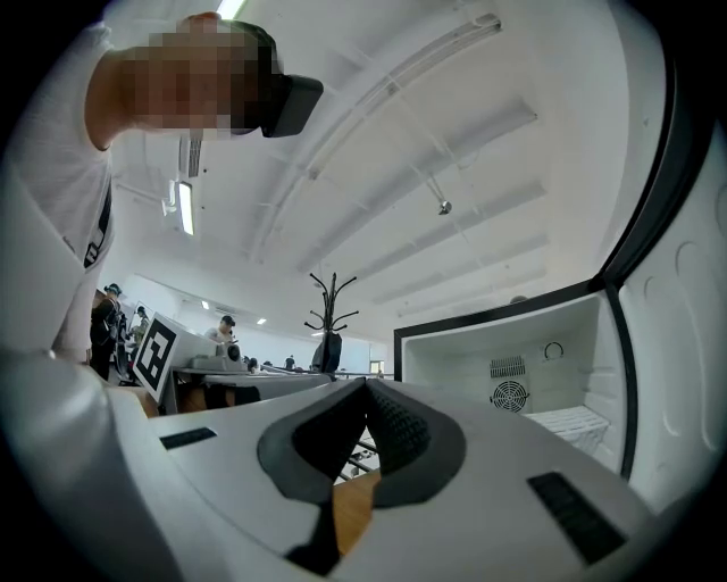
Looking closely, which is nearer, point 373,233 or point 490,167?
point 490,167

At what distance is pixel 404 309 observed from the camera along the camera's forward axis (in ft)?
20.93

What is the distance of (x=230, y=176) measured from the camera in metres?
2.29

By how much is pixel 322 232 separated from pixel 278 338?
12.808 feet

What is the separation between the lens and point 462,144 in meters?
1.92

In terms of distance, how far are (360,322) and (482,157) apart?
5537mm

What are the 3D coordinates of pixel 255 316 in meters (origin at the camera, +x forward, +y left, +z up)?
(5.198, 3.703, -0.883)

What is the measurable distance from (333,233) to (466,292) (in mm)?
4501

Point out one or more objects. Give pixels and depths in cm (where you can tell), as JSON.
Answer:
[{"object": "black-framed box", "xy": [534, 376]}, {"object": "black coat stand", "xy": [331, 308], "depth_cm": 132.8}, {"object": "round fan grille", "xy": [508, 397], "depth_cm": 33.4}, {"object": "white wire shelf", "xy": [574, 424]}]

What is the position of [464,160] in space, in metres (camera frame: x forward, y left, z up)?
(2.114, -1.580, 2.061)

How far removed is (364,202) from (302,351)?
4923 mm

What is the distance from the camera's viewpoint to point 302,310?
5.62 m

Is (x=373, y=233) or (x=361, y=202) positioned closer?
(x=361, y=202)

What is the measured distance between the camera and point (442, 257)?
13.629 feet

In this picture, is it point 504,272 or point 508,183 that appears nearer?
point 508,183

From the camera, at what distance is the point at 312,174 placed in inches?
95.76

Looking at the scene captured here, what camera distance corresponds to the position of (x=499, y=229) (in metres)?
3.13

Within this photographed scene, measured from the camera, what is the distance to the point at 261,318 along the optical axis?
17.185 feet
